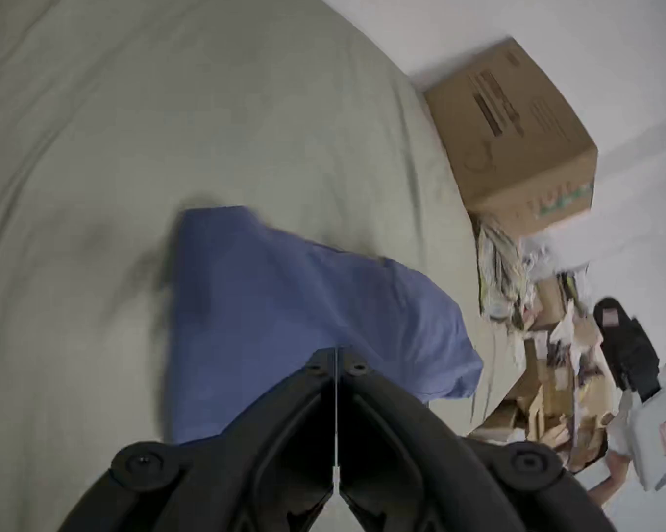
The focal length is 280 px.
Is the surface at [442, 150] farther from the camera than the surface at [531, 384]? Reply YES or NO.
NO.
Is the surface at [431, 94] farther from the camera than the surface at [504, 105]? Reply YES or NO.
YES.
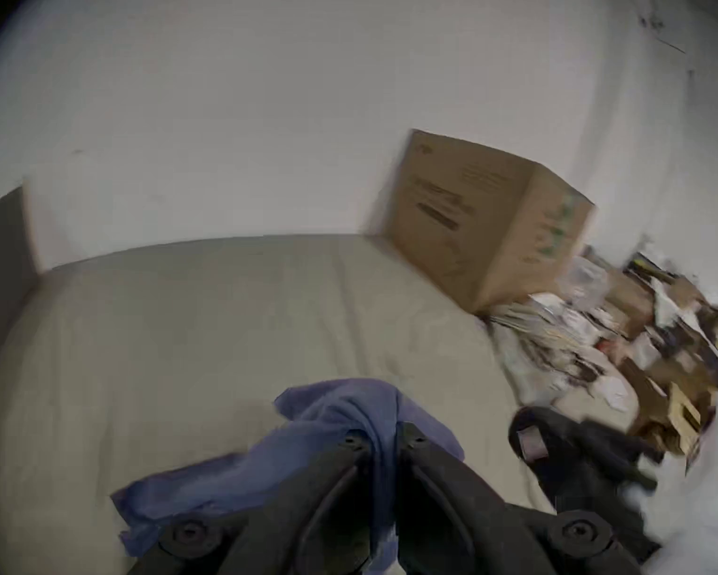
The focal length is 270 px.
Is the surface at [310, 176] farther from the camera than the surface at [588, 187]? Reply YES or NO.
NO.
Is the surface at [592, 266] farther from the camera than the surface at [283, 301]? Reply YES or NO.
YES.
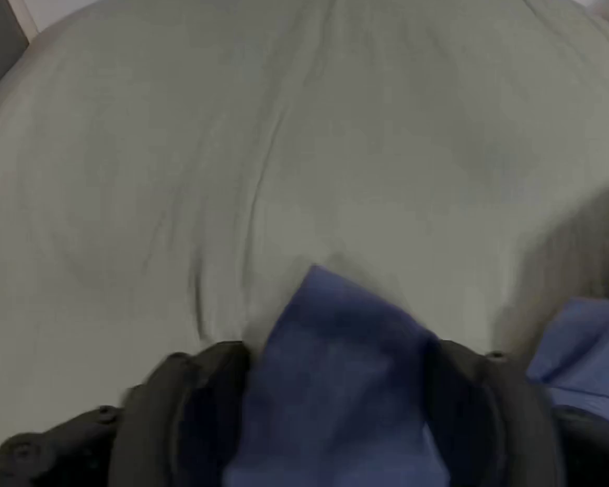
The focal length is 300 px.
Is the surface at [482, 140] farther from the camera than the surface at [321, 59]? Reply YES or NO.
NO.
